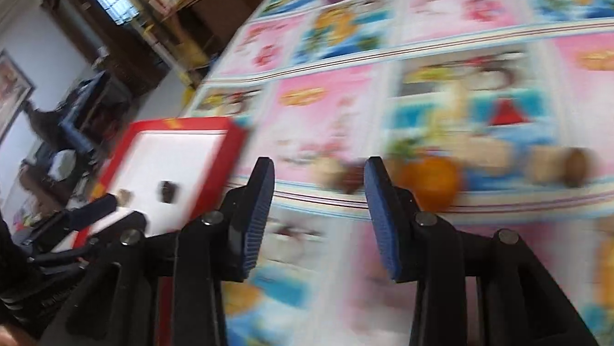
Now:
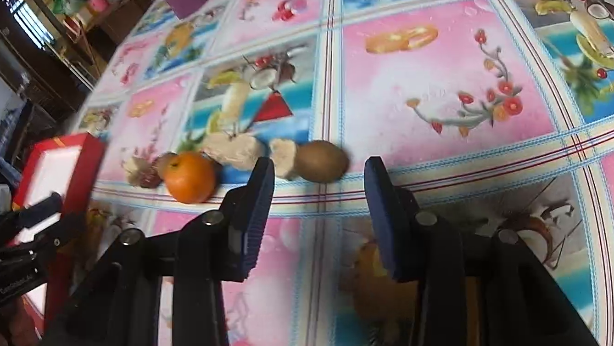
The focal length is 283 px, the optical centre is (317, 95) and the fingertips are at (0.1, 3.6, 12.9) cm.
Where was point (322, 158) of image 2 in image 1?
[580, 164]
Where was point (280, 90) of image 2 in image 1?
[513, 94]
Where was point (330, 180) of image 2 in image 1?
[578, 184]
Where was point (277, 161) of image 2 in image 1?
[535, 167]
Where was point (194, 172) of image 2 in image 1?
[449, 177]
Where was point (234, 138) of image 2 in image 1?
[475, 141]
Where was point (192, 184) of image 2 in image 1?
[448, 191]
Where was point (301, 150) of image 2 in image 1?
[570, 155]
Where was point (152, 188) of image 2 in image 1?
[344, 193]
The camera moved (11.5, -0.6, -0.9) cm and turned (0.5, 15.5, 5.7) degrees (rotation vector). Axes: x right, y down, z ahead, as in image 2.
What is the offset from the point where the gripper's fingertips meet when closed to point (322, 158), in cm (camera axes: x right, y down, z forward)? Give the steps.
Match in image 1: (580, 164)
Lens distortion: too large to triangulate
Depth by eye ≈ 13.9 cm
Right of the camera = (x - centre x) * depth / focal length = (322 - 317) * 13.9 / 283 = 0.2 cm
Down from the camera = (y - centre y) * depth / focal length = (158 - 95) * 13.9 / 283 = 3.1 cm
From the fingertips = (right, down, depth) - fingertips = (0.2, 3.1, 13.9) - (0.1, 3.6, 12.9) = (0.1, -0.5, 1.0) cm
Between the fingers? maybe
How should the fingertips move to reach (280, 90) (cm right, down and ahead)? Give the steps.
Match in image 1: (513, 94)
Lens distortion: too large to triangulate
Depth by eye ≈ 20.8 cm
Right of the camera = (x - centre x) * depth / focal length = (280 - 317) * 20.8 / 283 = -2.7 cm
Down from the camera = (y - centre y) * depth / focal length = (90 - 95) * 20.8 / 283 = -0.4 cm
From the fingertips = (right, down, depth) - fingertips = (-2.7, -0.4, 20.8) - (0.1, 3.6, 12.9) = (-2.8, -4.0, 7.9) cm
Between the fingers? no
